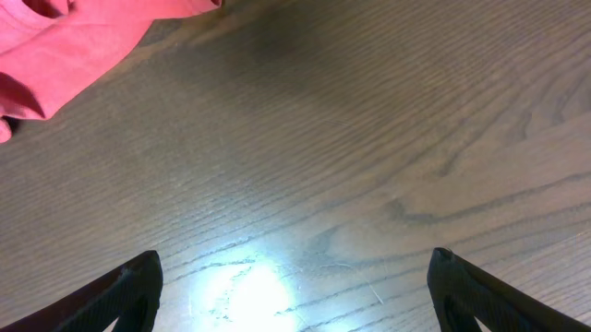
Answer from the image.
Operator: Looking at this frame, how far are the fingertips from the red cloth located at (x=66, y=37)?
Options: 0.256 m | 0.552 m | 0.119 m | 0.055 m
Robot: 0.256 m
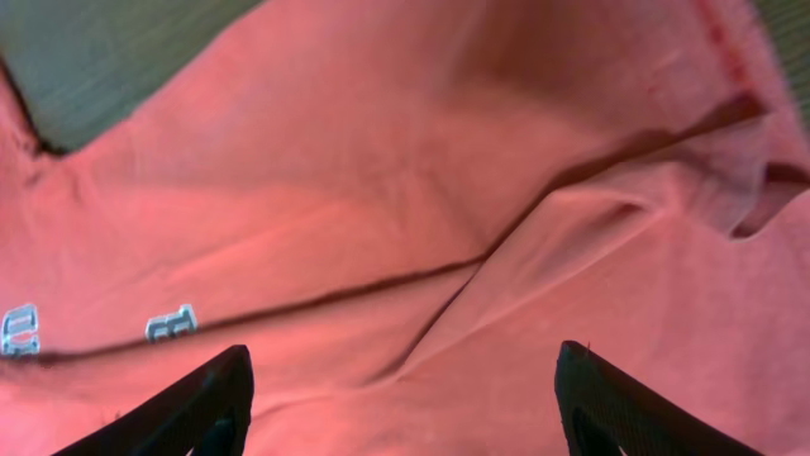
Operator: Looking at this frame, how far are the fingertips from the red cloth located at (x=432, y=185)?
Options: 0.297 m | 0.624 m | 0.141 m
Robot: 0.141 m
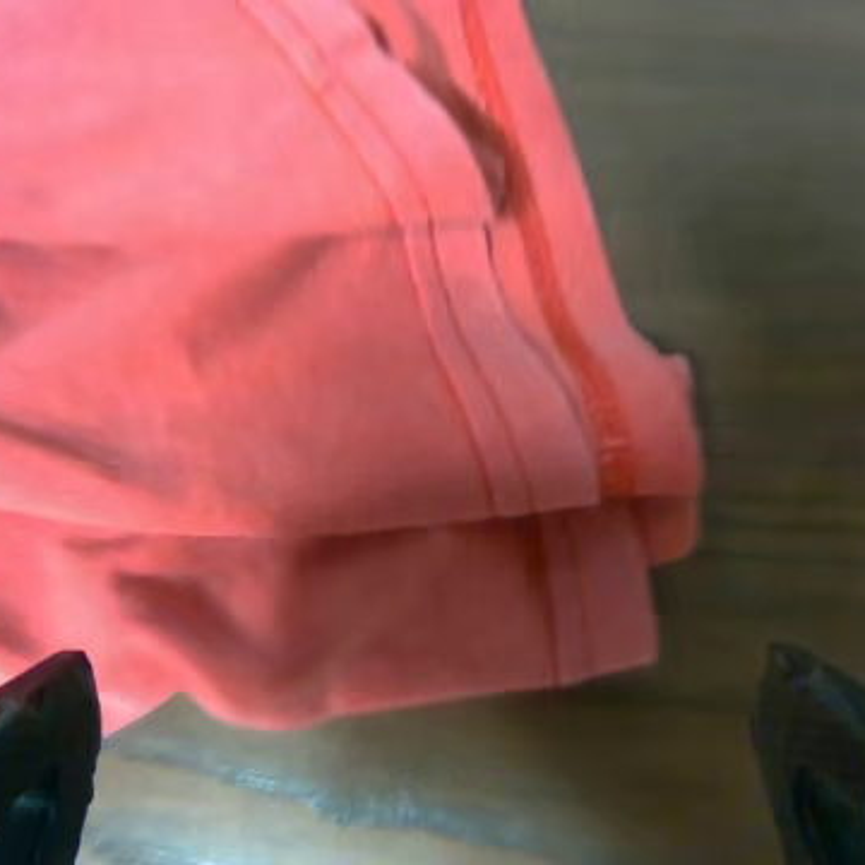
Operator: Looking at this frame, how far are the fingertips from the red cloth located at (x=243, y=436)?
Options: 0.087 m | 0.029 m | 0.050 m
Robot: 0.087 m
